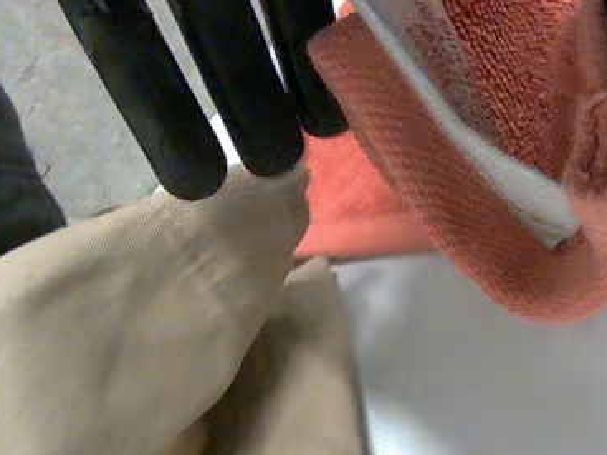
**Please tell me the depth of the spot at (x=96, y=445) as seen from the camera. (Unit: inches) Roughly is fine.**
5 inches

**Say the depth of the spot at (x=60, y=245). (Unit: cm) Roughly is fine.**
15 centimetres

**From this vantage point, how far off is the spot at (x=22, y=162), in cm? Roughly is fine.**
21 centimetres

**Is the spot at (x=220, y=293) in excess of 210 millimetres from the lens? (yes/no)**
no

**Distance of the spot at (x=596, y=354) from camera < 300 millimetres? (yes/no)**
yes

